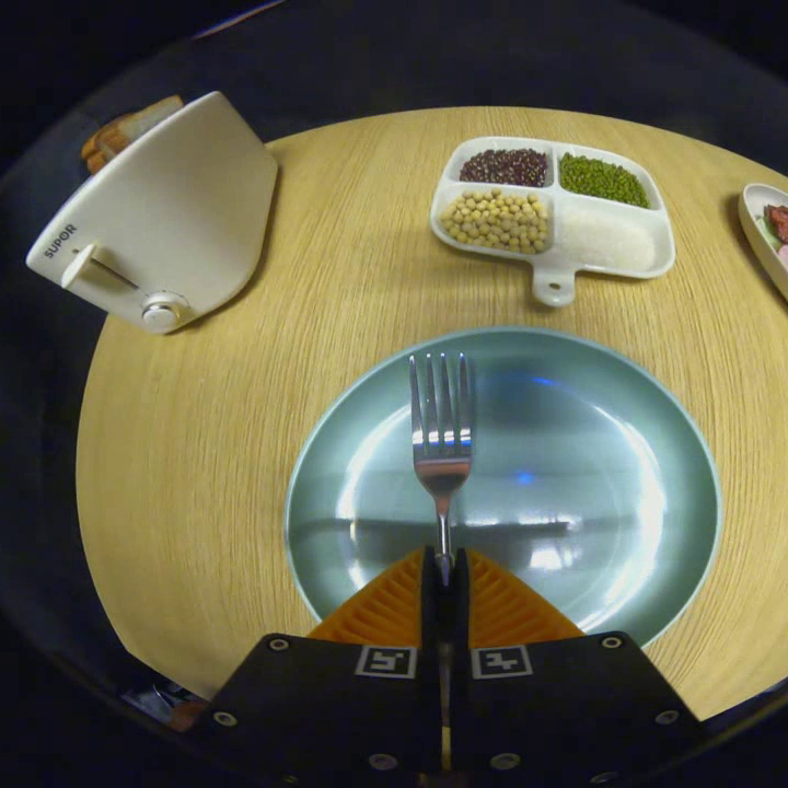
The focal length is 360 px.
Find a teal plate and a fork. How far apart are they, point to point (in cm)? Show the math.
Teal plate: pixel (587, 501), depth ≈ 16.5 cm
Fork: pixel (441, 414), depth ≈ 16.5 cm
Gap in the image plane ≈ 8.9 cm
Depth gap = 16.5 - 16.5 = 0.0 cm
Total distance = √(gap in the image plane² + depth gap²) = √(8.9² + 0.0²) = 8.9 cm
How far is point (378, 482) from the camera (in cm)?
17.6
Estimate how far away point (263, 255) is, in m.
0.239
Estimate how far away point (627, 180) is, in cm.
19.9
